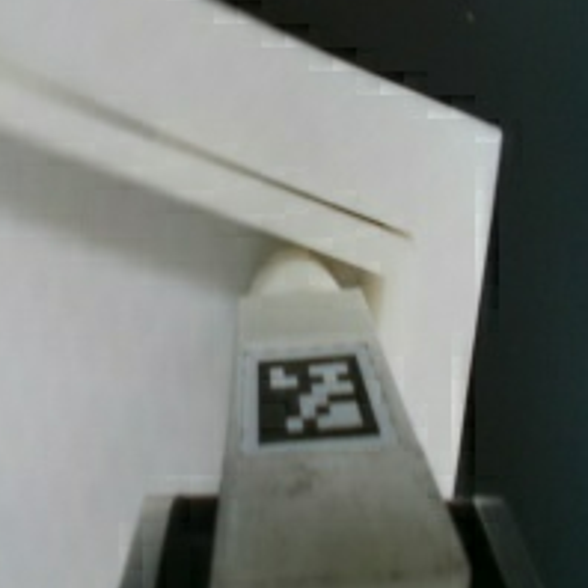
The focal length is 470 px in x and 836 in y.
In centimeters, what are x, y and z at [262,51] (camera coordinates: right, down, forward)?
(-0.8, -3.3, 11.4)

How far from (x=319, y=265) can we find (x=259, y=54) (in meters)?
0.036

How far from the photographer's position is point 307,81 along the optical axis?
0.116 metres

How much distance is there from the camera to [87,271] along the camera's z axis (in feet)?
0.465

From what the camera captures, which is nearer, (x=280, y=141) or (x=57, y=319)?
(x=280, y=141)

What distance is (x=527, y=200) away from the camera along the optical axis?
6.09 inches

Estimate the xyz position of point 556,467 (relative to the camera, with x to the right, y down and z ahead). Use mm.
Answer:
(90, 34, 164)

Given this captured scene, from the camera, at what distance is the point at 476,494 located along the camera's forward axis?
6.37 inches

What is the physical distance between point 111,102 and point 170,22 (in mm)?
18

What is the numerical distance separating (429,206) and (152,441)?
0.092 m

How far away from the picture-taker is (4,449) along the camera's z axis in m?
0.144

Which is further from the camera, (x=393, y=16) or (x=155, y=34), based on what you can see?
(x=393, y=16)

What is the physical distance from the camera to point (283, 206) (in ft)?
0.388

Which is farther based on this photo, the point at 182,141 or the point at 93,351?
the point at 93,351

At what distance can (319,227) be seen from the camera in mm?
120

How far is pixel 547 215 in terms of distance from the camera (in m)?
0.156

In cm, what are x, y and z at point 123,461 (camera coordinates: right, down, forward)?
(-5.4, 3.0, 14.8)

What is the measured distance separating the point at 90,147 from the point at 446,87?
0.346ft

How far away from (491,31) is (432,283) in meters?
0.058

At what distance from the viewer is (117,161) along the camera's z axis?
0.114m
